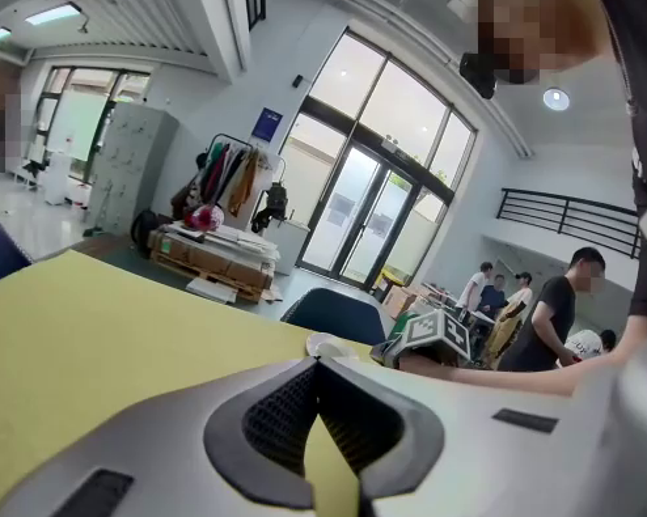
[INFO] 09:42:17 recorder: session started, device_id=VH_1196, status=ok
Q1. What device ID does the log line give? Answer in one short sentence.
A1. The device ID in the log line is VH_1196.

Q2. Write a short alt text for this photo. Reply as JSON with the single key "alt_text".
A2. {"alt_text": "Tilted view from a gripper over a yellow tabletop in a bright, high-ceilinged room with people in the background"}

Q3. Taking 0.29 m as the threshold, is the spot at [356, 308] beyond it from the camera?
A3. Yes

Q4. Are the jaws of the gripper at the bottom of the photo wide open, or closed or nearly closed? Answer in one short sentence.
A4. The gripper's jaws are closed or nearly closed, with their tips together.

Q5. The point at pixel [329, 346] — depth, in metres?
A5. 0.51 m

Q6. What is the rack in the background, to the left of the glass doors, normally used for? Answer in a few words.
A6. Hanging clothes

